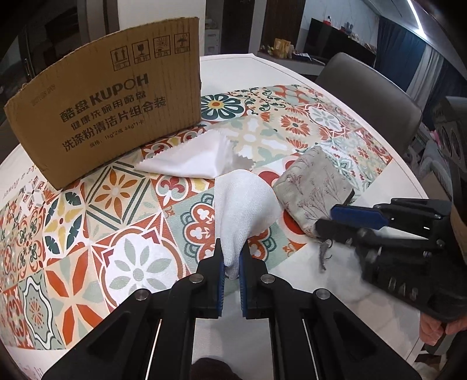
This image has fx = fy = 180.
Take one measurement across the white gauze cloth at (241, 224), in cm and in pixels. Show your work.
True size: about 4.4 cm
Edge pixels: (214, 225), (272, 223)
Apparent size = sqrt((272 - 214)^2 + (225 - 223)^2) = 58 px
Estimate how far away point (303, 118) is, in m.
0.274
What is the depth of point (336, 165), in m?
0.221
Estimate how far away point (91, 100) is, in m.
0.118
